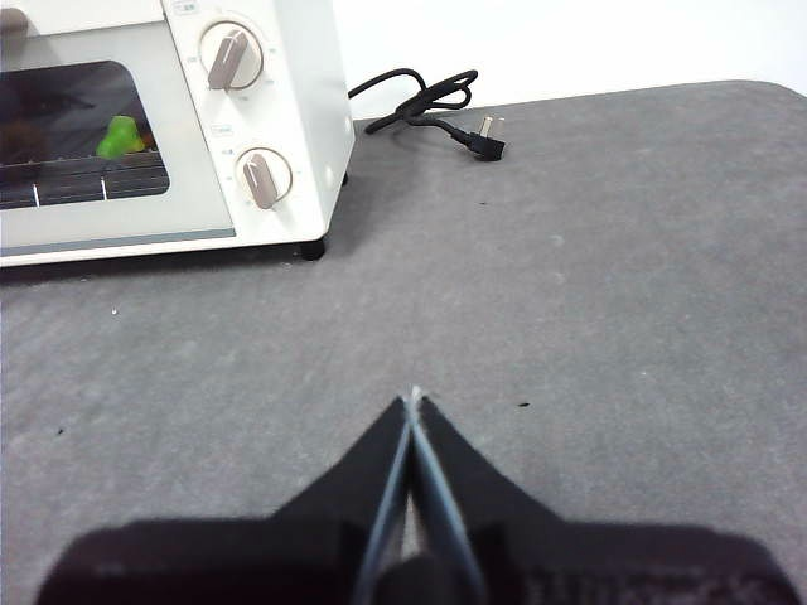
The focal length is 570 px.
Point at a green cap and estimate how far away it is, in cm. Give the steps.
Pixel: (121, 138)
Endpoints: (100, 141), (138, 130)
Apparent span = √((138 − 100)² + (141 − 130)²) = 40 px
Physical span ≈ 2.8 cm
Distance from the camera = focal length × physical span / apparent span = 570 × 2.8 / 40 = 39.9 cm
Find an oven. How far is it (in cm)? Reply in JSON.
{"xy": [284, 114], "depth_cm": 35.3}
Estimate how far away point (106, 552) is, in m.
0.053
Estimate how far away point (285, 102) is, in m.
0.349
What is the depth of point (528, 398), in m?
0.291
